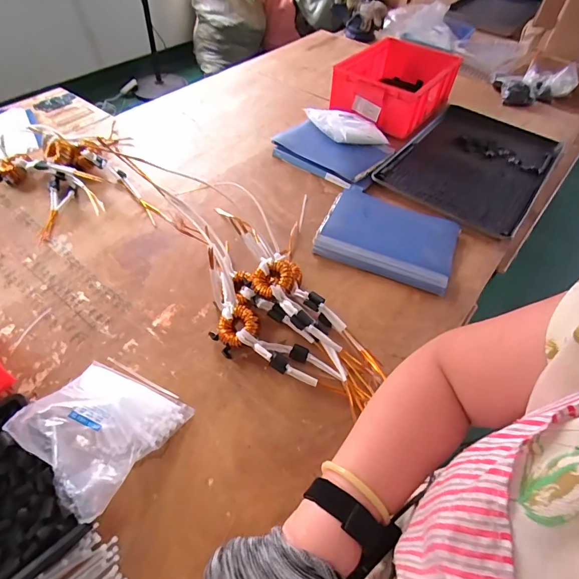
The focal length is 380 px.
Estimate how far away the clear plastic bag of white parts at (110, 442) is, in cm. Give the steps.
Opposite edges: (168, 392), (60, 501)
True span ~ 23.8 cm
Apparent span = sqrt((168 - 60)**2 + (501 - 392)**2) = 153 px
Depth = focal length * true span / apparent span = 380 * 23.8 / 153 = 59.1 cm
